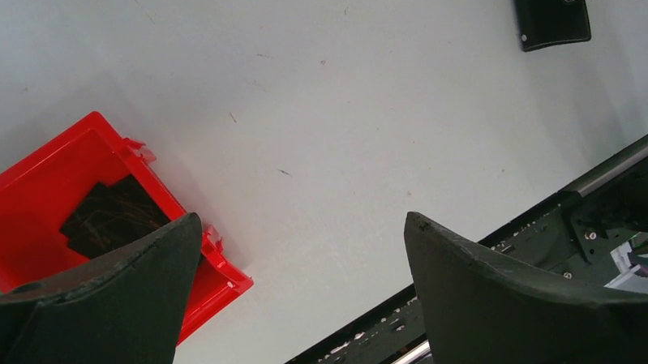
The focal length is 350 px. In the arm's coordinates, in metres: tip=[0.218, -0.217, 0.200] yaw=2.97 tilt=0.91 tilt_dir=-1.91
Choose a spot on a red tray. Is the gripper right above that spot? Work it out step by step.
Red tray: at (16, 211)
Where the gripper would land: (263, 199)
Error right in the image: about -0.191 m
Error up in the image: about -0.005 m
Image right, in the arm's axes = (cos(yaw), sin(yaw)) = (cos(2.97), sin(2.97)) = (-0.985, 0.171)
Image up, in the arm's axes = (-sin(yaw), cos(yaw)) = (-0.171, -0.985)
Move = error right * image right + error up * image up = -0.191 * (-0.985, 0.171) + (-0.005) * (-0.171, -0.985) = (0.189, -0.028) m
New position = tip + move = (0.218, -0.217) + (0.189, -0.028) = (0.407, -0.245) m
Length of the move = sqrt(0.189^2 + (-0.028)^2) = 0.191 m
Lined up (within 0.02 m)? 0.191 >= 0.02, so no
